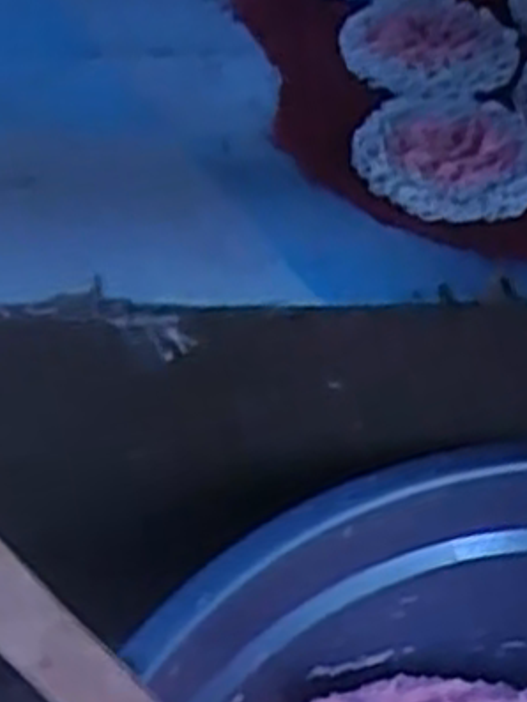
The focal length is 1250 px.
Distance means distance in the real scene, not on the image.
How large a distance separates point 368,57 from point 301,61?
33 millimetres

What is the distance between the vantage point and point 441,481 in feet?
1.602

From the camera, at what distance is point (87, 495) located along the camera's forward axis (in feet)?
1.708

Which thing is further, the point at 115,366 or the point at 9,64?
the point at 9,64

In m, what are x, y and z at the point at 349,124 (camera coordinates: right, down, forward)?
(0.036, -0.093, 0.532)

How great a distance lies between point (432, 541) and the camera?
502mm

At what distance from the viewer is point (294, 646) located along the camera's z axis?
48.9 centimetres

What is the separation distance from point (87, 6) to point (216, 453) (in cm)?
21.0

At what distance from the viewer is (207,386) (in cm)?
47.6

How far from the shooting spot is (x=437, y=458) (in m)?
0.494

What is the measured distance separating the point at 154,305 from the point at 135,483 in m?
0.094

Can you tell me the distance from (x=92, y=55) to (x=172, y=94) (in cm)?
4.0

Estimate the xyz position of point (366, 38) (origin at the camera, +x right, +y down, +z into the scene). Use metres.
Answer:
(0.046, -0.137, 0.571)

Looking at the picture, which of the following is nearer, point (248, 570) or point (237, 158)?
point (248, 570)

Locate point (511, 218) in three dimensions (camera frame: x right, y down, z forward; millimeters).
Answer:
(99, -52, 502)

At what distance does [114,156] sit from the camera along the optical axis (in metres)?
0.529

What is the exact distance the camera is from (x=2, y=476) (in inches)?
20.18

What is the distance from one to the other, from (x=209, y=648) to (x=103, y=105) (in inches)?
9.32

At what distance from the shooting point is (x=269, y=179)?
0.516 m
